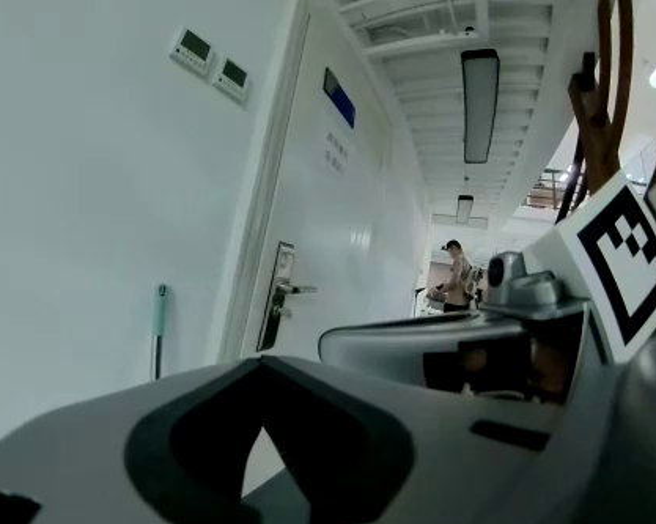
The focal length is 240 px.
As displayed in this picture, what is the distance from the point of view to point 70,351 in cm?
23.4

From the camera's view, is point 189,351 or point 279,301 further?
point 279,301

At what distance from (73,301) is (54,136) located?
267 mm

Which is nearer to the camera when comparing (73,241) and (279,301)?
(73,241)

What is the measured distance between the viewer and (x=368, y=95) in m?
1.16

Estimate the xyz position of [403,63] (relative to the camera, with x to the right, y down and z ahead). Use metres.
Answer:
(0.624, -1.373, 1.405)

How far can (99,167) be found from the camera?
243 mm

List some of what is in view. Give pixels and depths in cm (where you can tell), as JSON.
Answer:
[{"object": "thin teal-topped pole", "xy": [159, 328], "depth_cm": 37.4}, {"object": "person", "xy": [456, 277]}]

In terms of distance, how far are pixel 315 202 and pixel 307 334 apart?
0.51m

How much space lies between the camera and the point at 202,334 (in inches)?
19.22

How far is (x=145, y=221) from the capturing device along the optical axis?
33.3 cm

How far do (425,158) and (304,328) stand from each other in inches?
106.73

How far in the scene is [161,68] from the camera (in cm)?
28.4

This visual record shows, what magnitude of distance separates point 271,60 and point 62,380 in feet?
2.92

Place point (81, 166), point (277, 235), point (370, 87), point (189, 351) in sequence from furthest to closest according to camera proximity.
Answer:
point (370, 87) > point (277, 235) > point (189, 351) > point (81, 166)

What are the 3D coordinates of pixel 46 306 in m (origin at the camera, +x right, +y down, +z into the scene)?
(-0.410, 0.083, 0.198)

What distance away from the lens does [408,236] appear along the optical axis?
2.56 m

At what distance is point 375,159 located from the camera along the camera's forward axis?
133.2 centimetres
